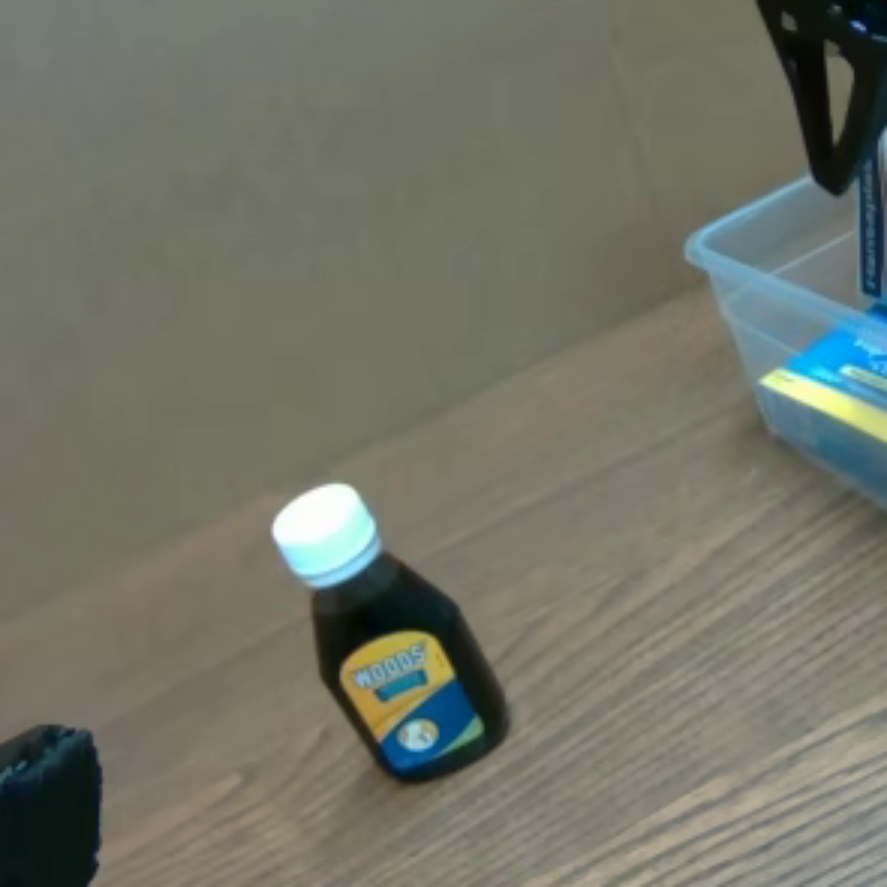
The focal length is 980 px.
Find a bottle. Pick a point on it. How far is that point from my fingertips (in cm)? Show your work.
Where the fingertips would meet: pixel (554, 784), depth ≈ 9.5 cm
Bottle: pixel (401, 662), depth ≈ 32.3 cm
Ahead = object depth − fingertip depth = 32.3 − 9.5 = 22.8 cm
Right of the fingertips ≈ -5.3 cm
Down from the fingertips ≈ 4.0 cm
Straight-line distance = √(ahead² + right² + down²) = √(22.8² + (-5.3)² + 4.0²) = 23.7 cm
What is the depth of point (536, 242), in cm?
60.2
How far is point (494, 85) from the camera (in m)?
0.559
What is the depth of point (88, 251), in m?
0.530
